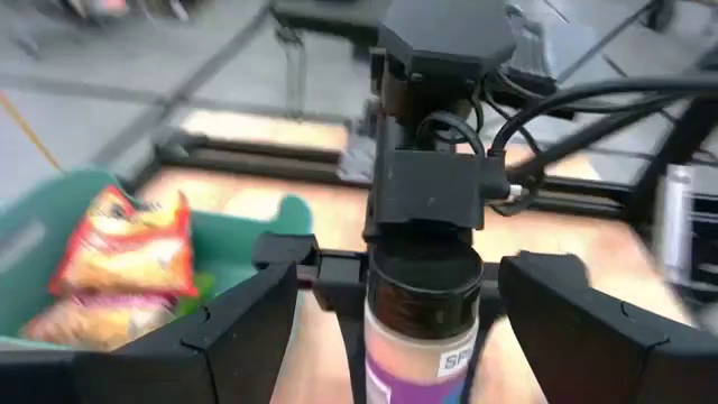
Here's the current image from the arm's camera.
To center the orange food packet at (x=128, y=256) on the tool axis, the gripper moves 9 inches left and 4 inches down.
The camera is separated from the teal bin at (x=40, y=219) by 13 inches.
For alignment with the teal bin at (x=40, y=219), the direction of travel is left.
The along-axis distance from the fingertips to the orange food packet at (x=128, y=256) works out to 8 inches.
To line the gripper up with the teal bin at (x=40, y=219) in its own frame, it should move 12 inches left and 3 inches down.
